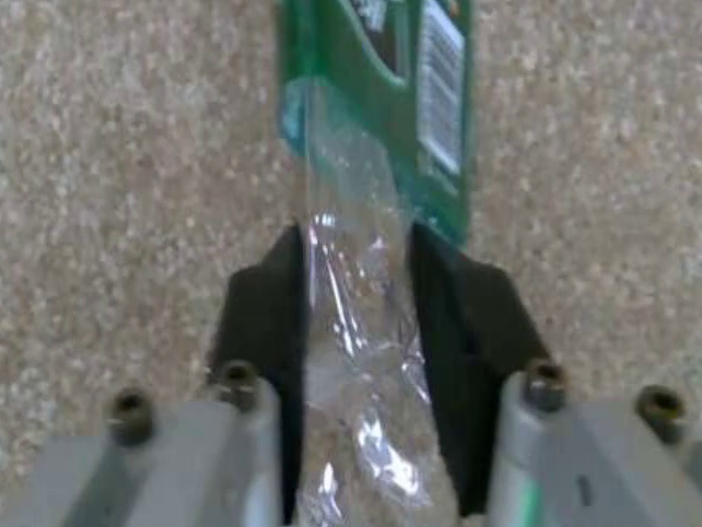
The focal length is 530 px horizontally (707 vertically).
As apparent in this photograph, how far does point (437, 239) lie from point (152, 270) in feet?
0.241

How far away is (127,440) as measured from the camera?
7.4 cm

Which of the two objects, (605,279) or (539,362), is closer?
(539,362)

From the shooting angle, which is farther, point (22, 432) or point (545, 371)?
point (22, 432)

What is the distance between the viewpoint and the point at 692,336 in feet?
0.502

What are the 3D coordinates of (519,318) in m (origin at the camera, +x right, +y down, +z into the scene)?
(0.030, 0.008, 0.099)

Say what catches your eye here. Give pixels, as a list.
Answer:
- crushed clear bottle (359, 205)

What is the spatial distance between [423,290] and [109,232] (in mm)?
82

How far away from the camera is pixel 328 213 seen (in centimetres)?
12.3

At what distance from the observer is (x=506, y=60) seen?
15.7 centimetres

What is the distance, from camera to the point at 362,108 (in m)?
0.119

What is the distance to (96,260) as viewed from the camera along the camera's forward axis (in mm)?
135

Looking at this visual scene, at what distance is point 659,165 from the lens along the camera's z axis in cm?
15.9

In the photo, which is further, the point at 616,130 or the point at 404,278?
the point at 616,130

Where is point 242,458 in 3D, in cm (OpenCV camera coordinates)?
(-1.6, 2.1, 7.6)

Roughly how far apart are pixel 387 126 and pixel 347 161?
0.44 inches

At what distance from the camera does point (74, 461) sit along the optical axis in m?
0.069

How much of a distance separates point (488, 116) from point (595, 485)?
9.8 centimetres
